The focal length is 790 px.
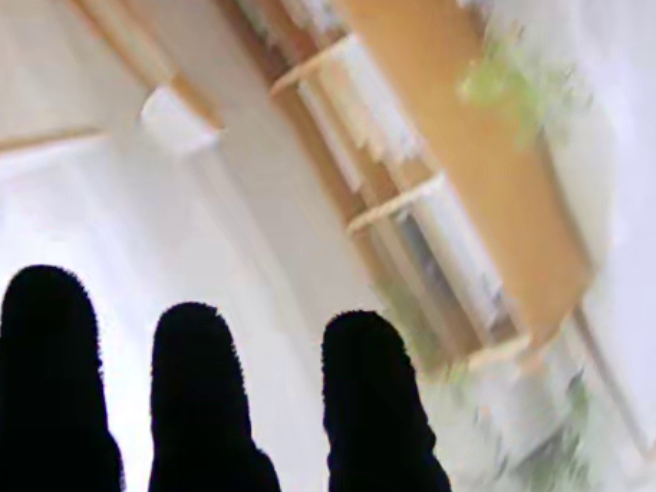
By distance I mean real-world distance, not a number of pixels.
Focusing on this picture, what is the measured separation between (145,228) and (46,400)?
36.2 cm

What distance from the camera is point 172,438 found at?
0.111 metres

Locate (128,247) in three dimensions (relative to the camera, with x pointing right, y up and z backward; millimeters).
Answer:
(-115, -1, -442)

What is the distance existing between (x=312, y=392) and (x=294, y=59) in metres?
0.244

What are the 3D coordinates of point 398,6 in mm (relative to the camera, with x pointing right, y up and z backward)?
(58, 203, -664)

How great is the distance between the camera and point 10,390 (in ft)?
0.331

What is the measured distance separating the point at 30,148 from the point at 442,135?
1.068 ft

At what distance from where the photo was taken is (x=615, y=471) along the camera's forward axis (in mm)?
631

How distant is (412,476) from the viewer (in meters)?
0.108

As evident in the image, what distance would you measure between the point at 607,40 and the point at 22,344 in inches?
32.05

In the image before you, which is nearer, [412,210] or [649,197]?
[412,210]

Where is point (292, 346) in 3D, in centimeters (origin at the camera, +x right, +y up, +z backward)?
(-2.3, -6.0, -47.4)

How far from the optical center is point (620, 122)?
2.616ft

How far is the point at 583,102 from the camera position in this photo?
0.778 m

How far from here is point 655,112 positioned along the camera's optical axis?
838 mm

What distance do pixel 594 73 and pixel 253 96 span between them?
16.31 inches

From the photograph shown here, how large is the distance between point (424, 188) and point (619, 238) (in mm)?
259

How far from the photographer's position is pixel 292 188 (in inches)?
20.54

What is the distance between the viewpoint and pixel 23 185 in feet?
1.386
